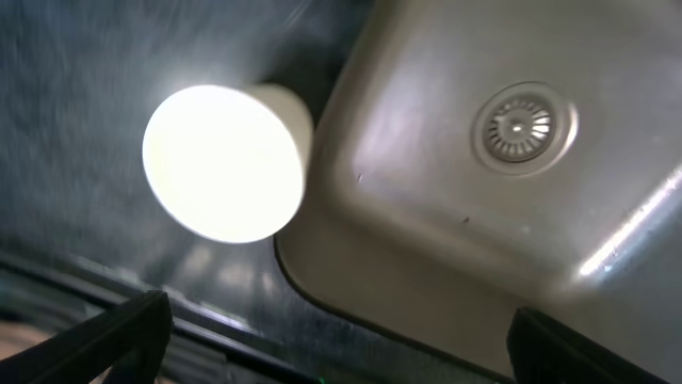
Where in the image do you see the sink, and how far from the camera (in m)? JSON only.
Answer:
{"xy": [448, 245], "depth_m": 0.273}

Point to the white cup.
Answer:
(224,160)

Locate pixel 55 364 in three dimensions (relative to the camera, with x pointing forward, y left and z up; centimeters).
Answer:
(6.2, 5.1, -3.0)

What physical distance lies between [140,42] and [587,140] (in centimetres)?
29.5

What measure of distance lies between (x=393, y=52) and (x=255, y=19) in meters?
0.085

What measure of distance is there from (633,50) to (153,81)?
29.7cm

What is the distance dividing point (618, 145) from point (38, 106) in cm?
39.6

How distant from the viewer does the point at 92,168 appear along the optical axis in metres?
0.257

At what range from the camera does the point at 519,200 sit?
251mm

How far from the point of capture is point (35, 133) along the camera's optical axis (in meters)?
0.249

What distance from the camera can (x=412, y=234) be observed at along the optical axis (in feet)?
0.893

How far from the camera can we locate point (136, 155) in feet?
0.818

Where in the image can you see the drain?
[519,128]

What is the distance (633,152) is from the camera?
23.0 cm

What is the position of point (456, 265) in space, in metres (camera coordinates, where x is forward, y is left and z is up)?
(0.278, -0.092, -0.055)

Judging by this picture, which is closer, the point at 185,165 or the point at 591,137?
the point at 185,165

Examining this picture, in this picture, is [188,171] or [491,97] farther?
[491,97]

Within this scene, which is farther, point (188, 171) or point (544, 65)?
point (544, 65)

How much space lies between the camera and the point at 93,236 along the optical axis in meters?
0.285

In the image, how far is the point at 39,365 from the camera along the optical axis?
2.42 inches
